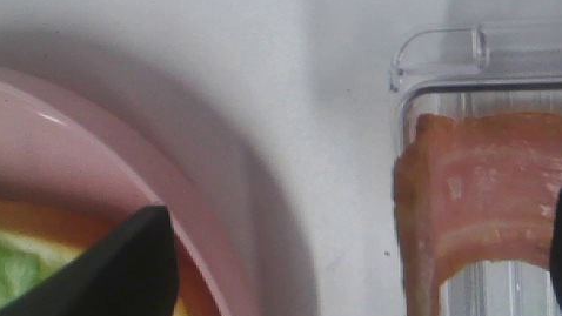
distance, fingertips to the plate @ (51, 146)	0.13 m
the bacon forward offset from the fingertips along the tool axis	0.05 m
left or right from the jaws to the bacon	Right
